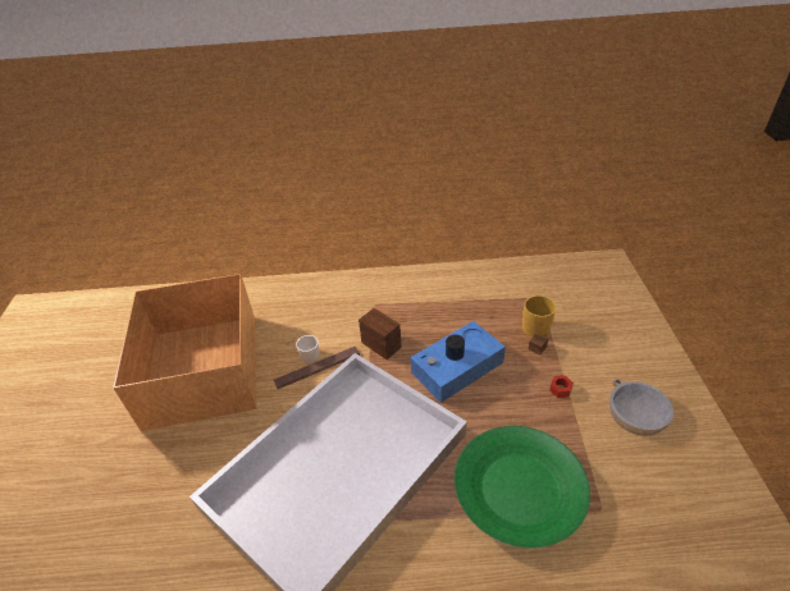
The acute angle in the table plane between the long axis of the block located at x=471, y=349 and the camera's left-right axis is 36 degrees.
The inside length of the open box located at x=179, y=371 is 9 in.
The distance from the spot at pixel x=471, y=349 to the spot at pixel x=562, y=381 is 6 in.
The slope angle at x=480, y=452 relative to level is 28 degrees.
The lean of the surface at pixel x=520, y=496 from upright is 90 degrees.
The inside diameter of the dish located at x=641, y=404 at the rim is 3 in.
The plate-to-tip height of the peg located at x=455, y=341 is 1 in.
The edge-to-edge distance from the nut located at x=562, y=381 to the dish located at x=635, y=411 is 2 in.
